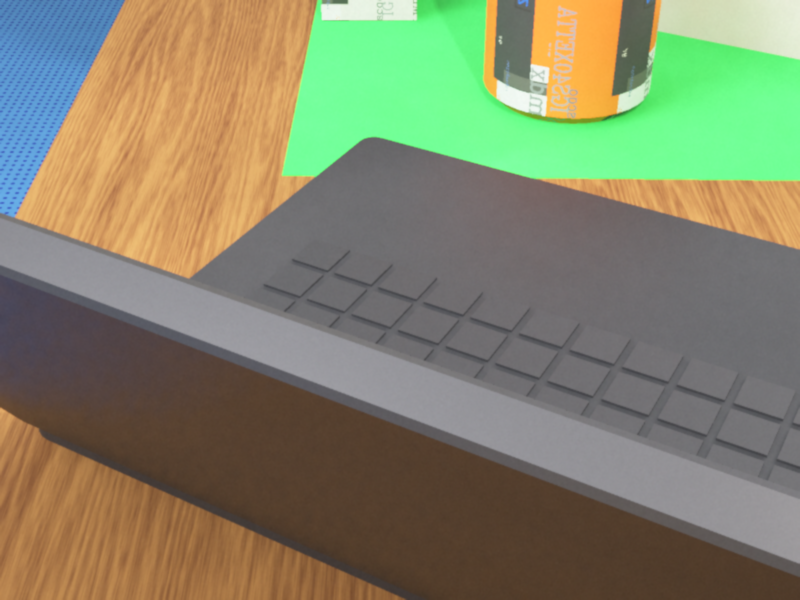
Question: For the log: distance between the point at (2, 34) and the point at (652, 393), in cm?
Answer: 259.6

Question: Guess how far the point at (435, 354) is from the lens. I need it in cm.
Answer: 40.0

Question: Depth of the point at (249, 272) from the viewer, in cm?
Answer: 44.0

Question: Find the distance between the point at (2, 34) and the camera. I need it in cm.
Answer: 269.0

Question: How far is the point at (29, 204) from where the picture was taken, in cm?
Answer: 50.4

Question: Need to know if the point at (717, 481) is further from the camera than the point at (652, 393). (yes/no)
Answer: no

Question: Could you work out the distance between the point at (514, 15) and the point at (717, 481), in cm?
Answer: 44.8

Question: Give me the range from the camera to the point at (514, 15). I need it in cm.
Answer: 53.9

